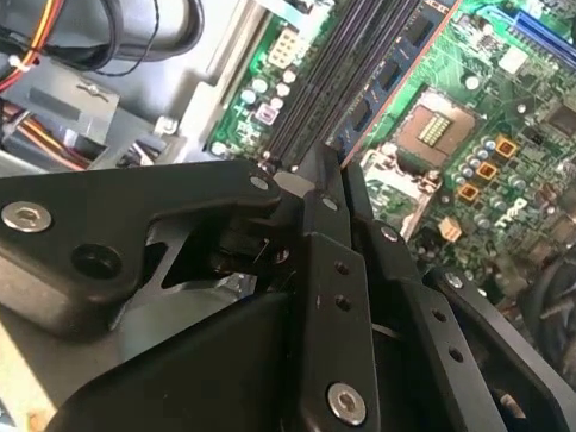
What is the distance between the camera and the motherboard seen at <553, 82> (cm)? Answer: It's roughly 27.7 cm from the lens.
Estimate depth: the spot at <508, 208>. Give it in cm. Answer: Roughly 32.8 cm.
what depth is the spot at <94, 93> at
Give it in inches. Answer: The spot at <94, 93> sits about 10.2 in away.
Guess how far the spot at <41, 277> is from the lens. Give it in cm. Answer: Looks like 6.5 cm.
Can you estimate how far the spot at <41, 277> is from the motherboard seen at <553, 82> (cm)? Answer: approx 30.4 cm
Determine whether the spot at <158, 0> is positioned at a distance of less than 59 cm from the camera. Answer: yes
